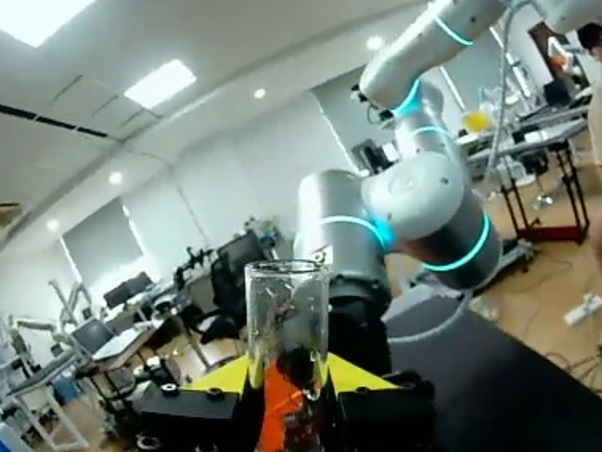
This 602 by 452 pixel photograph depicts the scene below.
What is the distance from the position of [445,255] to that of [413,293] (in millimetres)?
1623

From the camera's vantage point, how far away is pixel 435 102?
24.08 inches

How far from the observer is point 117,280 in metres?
5.314

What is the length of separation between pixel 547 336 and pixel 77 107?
3.566 m

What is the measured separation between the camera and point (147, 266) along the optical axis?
5.298 meters

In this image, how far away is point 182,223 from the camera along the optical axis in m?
5.248

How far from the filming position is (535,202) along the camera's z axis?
274.0cm

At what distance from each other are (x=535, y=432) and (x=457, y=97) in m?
6.025

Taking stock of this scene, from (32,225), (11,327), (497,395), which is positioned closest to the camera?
(497,395)

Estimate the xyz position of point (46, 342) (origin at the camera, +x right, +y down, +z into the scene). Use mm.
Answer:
(-3721, 1721, 3730)

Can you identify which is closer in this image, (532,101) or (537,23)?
(532,101)

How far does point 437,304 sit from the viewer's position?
2.158 feet

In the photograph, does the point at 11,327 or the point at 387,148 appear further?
the point at 387,148

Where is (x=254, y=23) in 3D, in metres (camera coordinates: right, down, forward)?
(-0.401, -1.823, 2.622)

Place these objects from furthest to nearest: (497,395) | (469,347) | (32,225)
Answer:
1. (32,225)
2. (469,347)
3. (497,395)

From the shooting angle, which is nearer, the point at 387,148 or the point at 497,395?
the point at 497,395

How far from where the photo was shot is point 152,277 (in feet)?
17.403

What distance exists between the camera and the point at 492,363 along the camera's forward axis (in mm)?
401

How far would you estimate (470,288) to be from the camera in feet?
1.219

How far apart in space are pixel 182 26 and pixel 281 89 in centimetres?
254.4

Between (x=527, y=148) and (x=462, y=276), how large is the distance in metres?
2.017

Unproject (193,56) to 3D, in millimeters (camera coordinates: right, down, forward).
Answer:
(-955, -1542, 2679)

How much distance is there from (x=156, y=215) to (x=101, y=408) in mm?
3339
